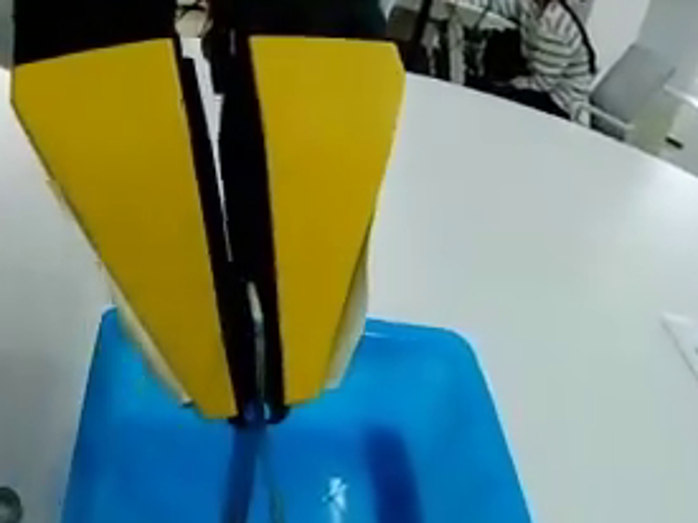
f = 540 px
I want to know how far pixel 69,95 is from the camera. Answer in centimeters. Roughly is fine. Roughly 6 cm.
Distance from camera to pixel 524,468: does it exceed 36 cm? No.
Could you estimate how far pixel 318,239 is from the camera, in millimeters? Roughly 64 mm.
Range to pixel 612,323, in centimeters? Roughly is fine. Roughly 33 cm.
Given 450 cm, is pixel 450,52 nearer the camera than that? Yes.
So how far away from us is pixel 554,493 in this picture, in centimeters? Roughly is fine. Roughly 20 cm.
